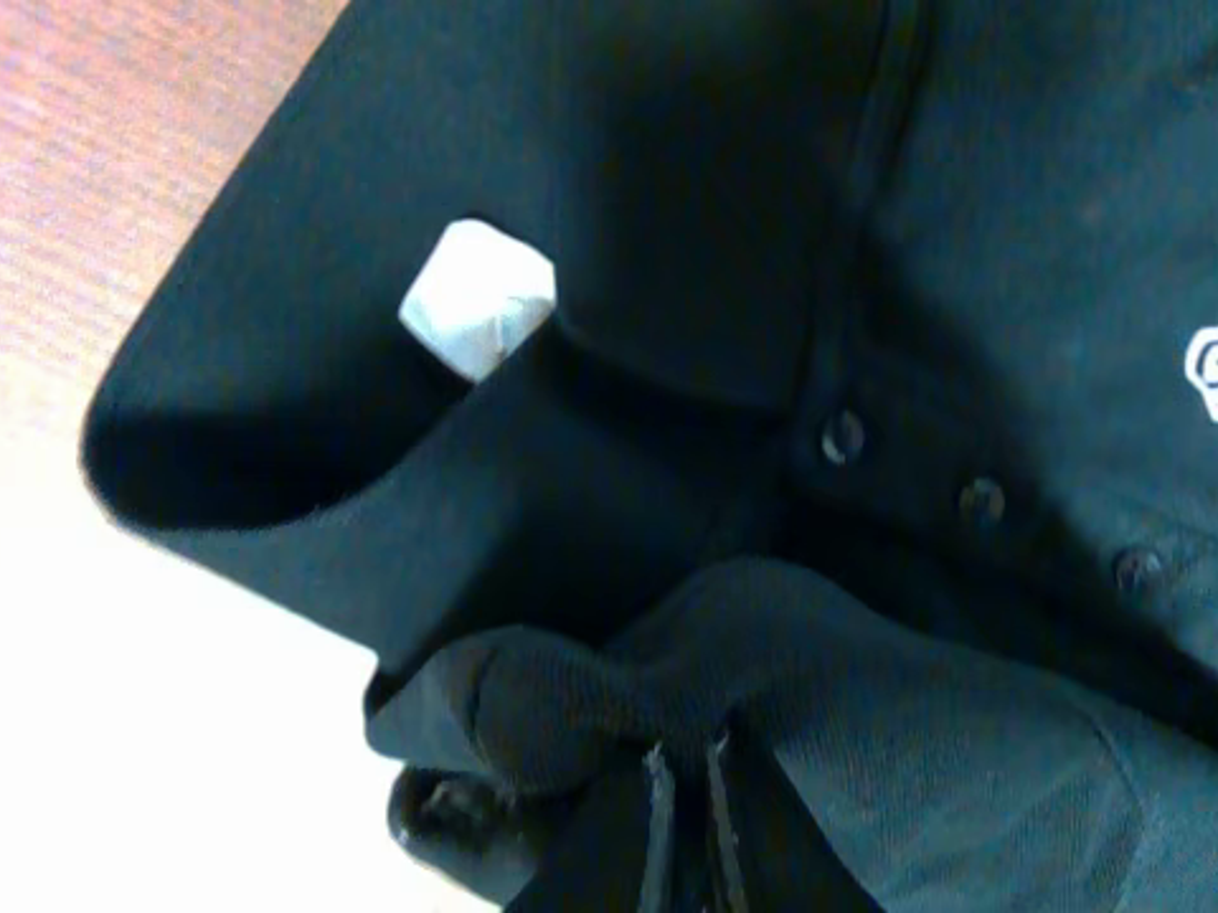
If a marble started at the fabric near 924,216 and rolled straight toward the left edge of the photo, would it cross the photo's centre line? yes
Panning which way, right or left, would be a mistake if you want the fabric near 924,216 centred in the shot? left
